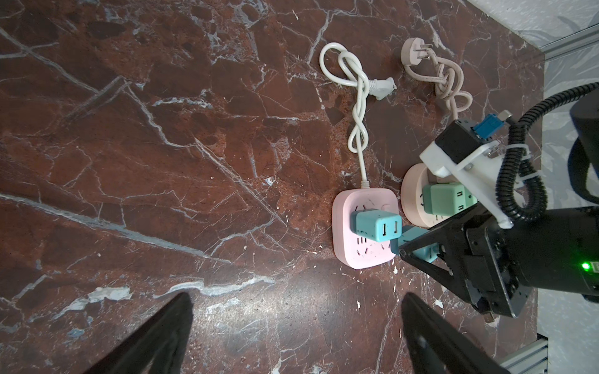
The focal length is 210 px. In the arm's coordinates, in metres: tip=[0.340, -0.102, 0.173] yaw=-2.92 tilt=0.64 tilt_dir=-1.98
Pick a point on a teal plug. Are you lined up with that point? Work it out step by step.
Teal plug: at (373, 223)
Spot straight below the gripper: (239, 238)
Error right in the image ≈ 0.133 m
Error up in the image ≈ 0.018 m
Image right, in the arm's axes = (cos(yaw), sin(yaw)) = (cos(-2.92), sin(-2.92)) = (-0.976, -0.220)
Image up, in the arm's axes = (-sin(yaw), cos(yaw)) = (0.220, -0.976)
Move = error right × image right + error up × image up = 0.133 × (-0.976, -0.220) + 0.018 × (0.220, -0.976) = (-0.126, -0.047) m
New position = tip + move = (0.340, -0.102) + (-0.126, -0.047) = (0.214, -0.149) m
Distance to move = √((-0.126)² + (-0.047)²) = 0.134 m
Lined up (within 0.02 m)? 0.134 ≥ 0.02, so no
